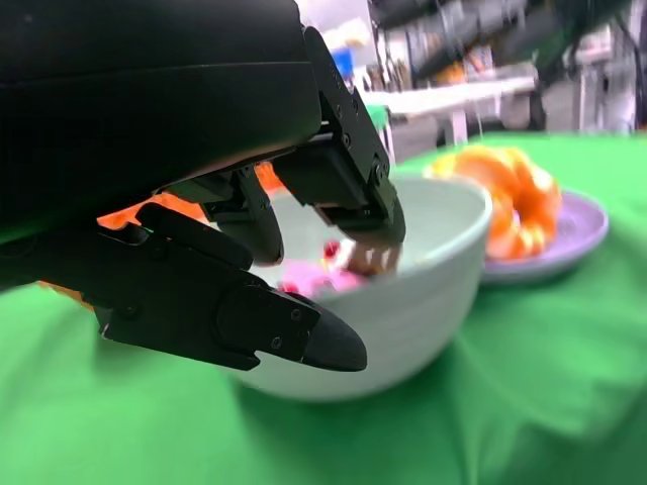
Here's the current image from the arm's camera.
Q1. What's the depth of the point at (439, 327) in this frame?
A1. 7.5 inches

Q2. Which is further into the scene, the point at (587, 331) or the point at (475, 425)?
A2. the point at (587, 331)

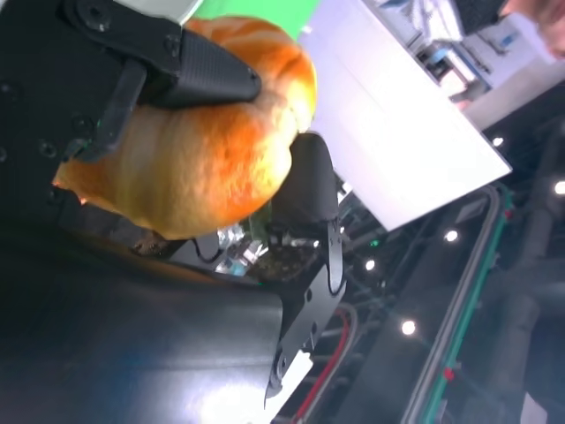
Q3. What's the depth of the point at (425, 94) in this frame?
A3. 88.4 inches

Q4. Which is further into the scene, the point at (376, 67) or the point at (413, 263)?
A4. the point at (413, 263)

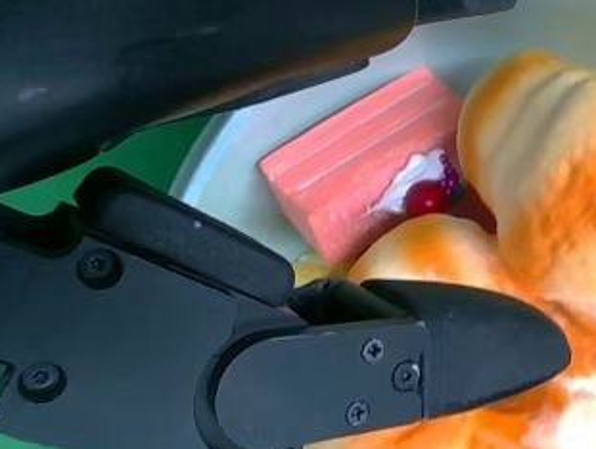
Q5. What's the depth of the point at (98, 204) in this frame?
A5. 4.0 inches

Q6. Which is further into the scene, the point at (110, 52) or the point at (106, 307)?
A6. the point at (106, 307)

